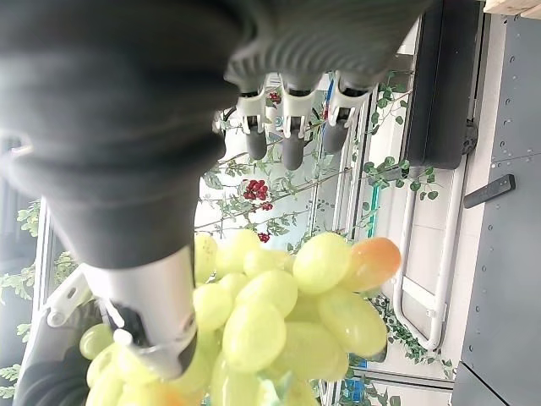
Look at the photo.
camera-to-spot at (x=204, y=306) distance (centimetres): 13.3
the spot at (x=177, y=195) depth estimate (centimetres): 6.6
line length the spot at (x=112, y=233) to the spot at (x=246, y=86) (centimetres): 10.9
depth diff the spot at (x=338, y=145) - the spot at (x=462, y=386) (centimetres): -39.4
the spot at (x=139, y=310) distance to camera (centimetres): 7.3
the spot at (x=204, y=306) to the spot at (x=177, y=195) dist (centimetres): 8.3
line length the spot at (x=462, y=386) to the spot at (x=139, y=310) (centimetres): 77.1
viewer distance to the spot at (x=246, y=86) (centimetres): 14.0
